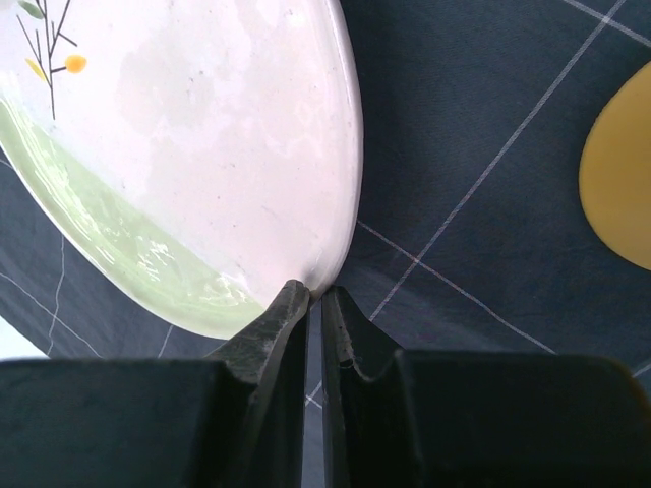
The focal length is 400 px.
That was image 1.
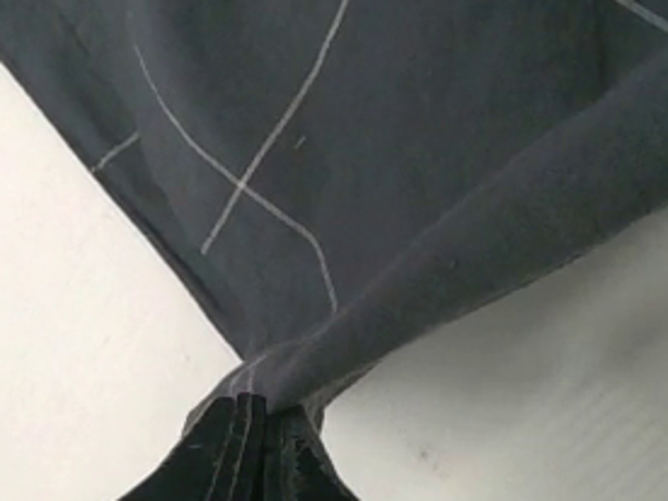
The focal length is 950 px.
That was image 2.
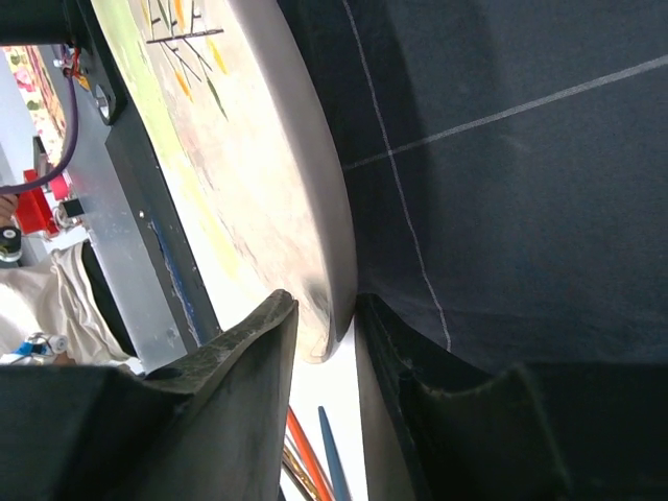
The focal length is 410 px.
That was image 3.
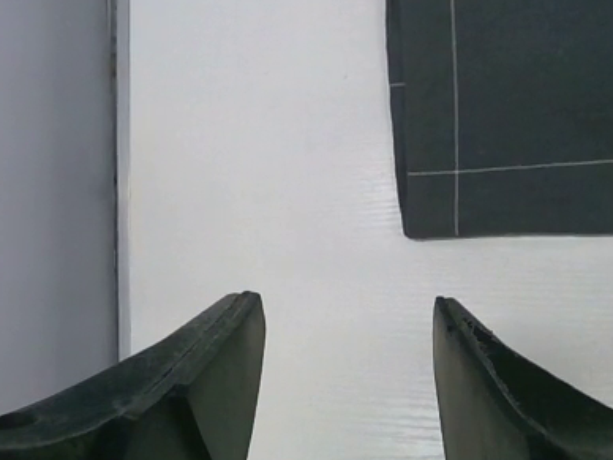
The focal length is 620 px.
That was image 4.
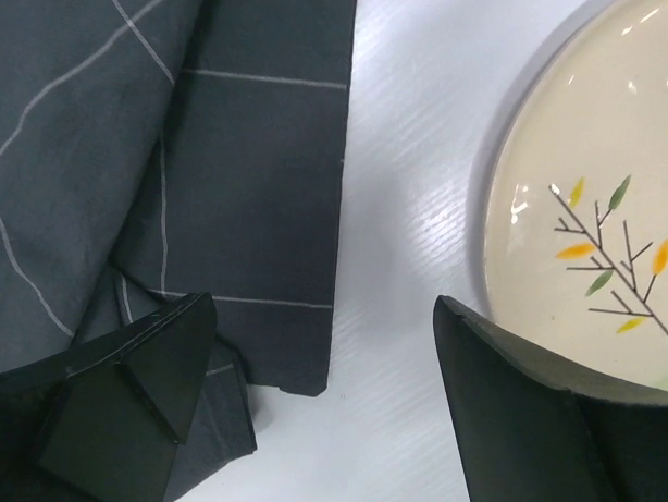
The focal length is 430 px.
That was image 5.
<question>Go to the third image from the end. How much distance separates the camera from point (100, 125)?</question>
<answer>approximately 428 millimeters</answer>
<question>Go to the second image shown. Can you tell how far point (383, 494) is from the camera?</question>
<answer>approximately 226 millimeters</answer>
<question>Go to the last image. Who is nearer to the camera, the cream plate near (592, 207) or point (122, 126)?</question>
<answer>point (122, 126)</answer>
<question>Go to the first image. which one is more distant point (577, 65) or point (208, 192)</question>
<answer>point (208, 192)</answer>
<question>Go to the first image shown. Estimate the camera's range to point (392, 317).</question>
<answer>approximately 177 millimeters</answer>
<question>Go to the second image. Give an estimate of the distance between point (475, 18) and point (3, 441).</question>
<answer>approximately 211 millimeters</answer>
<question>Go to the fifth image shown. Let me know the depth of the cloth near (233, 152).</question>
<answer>approximately 175 millimeters</answer>
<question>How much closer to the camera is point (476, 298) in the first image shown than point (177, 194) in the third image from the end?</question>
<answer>164 millimeters</answer>
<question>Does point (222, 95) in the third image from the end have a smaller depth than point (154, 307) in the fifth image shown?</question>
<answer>yes</answer>
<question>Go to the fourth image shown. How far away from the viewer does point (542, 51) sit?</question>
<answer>approximately 298 millimeters</answer>
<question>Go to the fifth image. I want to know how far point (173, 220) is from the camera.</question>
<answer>approximately 183 millimeters</answer>
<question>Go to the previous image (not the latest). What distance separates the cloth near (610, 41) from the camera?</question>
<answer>approximately 286 millimeters</answer>
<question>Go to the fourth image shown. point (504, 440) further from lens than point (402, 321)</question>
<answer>no</answer>
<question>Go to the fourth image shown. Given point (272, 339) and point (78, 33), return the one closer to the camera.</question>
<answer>point (272, 339)</answer>
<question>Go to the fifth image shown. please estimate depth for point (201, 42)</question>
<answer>approximately 164 millimeters</answer>
